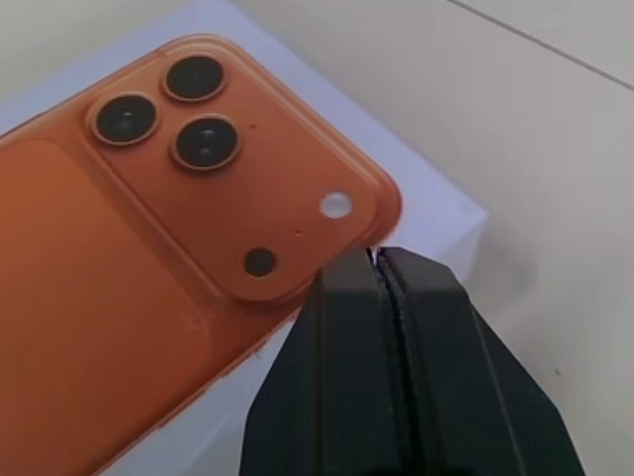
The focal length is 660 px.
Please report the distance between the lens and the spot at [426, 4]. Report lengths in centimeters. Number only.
23.0
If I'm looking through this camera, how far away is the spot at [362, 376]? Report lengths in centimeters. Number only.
6.6
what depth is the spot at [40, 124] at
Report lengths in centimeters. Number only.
15.0
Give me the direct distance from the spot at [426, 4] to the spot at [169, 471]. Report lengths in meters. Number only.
0.182
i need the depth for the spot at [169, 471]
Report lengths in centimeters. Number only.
11.1
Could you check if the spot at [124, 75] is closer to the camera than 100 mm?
nope
